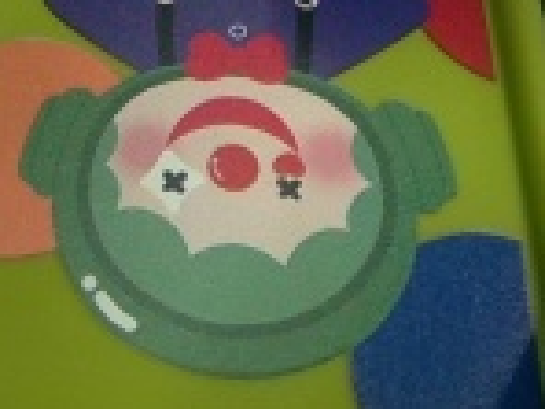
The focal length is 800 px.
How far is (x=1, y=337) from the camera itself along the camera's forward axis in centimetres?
7.3

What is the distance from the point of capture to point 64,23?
3.50 inches

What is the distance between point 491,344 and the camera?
79 millimetres

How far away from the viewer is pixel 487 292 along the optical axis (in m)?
0.081

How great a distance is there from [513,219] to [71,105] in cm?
4.7

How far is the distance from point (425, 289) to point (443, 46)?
0.096ft

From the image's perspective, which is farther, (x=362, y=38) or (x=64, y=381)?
(x=362, y=38)

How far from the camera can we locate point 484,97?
0.091m

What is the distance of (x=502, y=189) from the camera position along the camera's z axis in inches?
3.41

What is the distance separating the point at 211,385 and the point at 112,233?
1.8 cm

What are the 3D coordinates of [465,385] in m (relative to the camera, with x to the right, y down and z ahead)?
(0.017, 0.017, 0.077)

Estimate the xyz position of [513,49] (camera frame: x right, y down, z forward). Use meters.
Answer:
(0.026, -0.017, 0.094)

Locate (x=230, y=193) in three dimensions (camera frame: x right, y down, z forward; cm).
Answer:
(-0.5, -0.1, 8.2)

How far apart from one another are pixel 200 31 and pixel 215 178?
0.019m

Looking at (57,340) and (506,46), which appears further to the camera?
(506,46)

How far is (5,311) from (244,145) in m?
0.030

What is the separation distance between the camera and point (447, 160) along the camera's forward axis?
8.7 centimetres

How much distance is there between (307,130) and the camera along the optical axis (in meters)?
0.087

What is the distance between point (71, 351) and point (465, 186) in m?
0.043

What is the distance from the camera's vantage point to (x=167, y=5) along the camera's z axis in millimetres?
92
